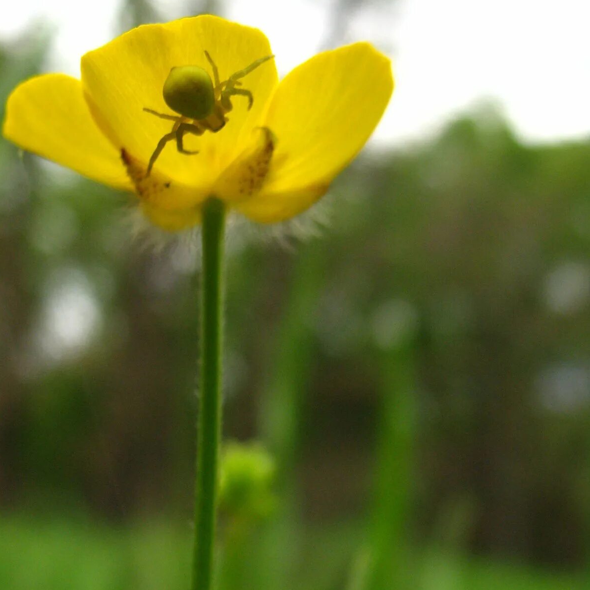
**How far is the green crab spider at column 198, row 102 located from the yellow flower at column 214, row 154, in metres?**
approx 0.008 metres

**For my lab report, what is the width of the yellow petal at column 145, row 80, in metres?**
About 0.012 metres, judging by the image.

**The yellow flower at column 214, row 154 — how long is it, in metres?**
Roughly 0.024 metres at its longest.

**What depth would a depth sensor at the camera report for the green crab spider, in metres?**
Looks like 0.085 metres.

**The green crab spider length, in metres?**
0.010 metres or so.

